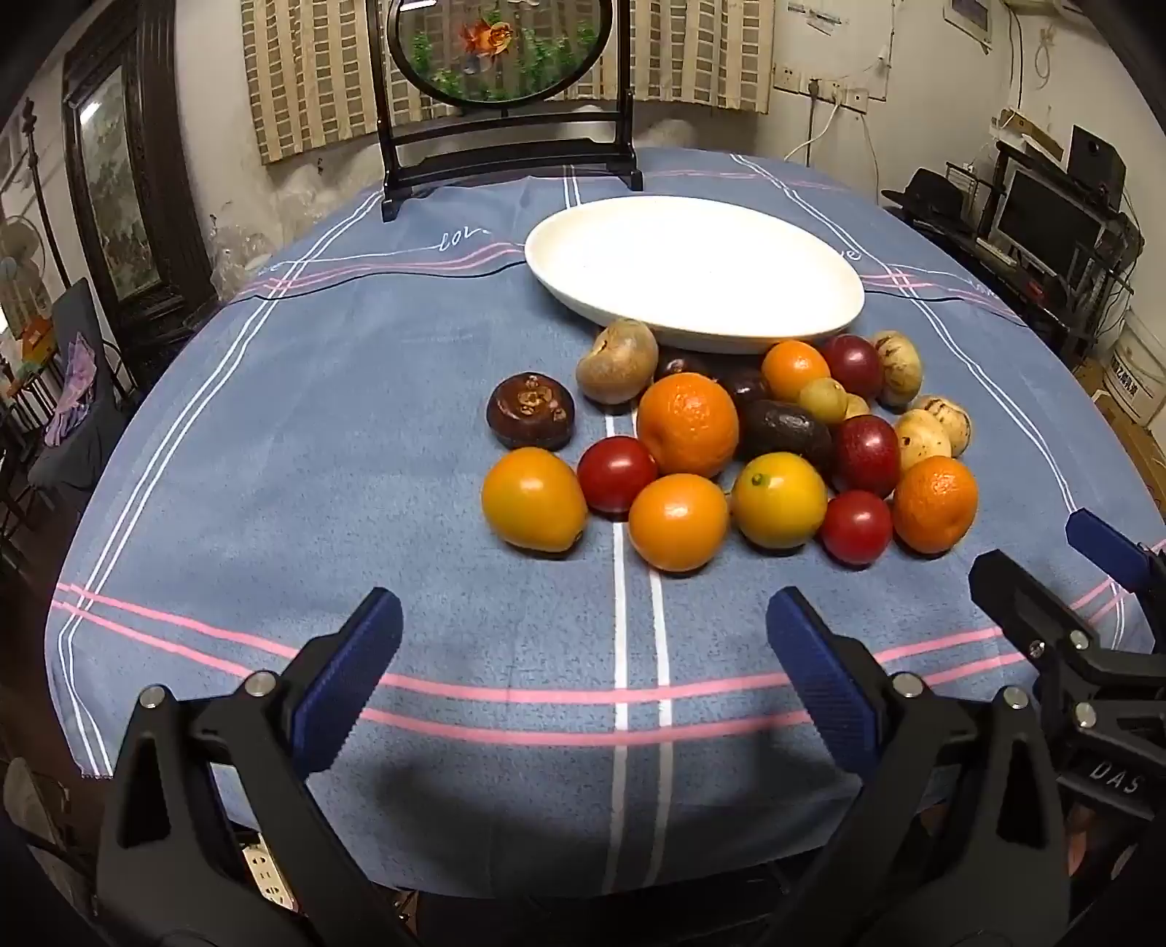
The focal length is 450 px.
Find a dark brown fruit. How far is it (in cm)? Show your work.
Position in the image: (530, 410)
Endpoints: (486, 408), (574, 413)
Apparent size = sqrt((574 - 486)^2 + (413 - 408)^2) = 88 px
Actual size ≈ 4.1 cm
Depth = focal length * actual size / apparent size = 450 * 4.1 / 88 = 21.0 cm
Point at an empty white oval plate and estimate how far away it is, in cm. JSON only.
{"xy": [693, 270], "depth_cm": 32.8}
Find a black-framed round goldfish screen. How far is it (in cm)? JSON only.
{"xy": [503, 88], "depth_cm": 45.2}
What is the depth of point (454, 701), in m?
0.127
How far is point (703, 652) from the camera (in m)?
0.135
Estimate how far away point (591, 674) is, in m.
0.133
